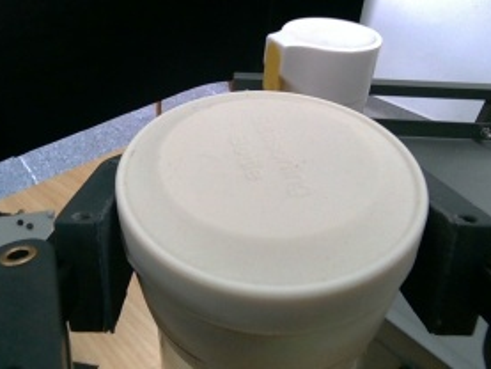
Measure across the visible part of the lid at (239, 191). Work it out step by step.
Physical size ~ 5.7 cm
Endpoints: (117, 191), (426, 191)
Size in the image = 426 - 117 = 309 px
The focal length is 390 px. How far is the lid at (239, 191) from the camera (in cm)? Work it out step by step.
Distance from the camera = focal length * physical size / size in the image = 390 * 5.7 / 309 = 7.2 cm
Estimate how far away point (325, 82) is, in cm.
20.8
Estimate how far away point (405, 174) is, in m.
0.074
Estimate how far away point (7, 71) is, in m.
0.991
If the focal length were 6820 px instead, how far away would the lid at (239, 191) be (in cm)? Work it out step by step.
Distance from the camera = focal length * physical size / size in the image = 6820 * 5.7 / 309 = 125.8 cm
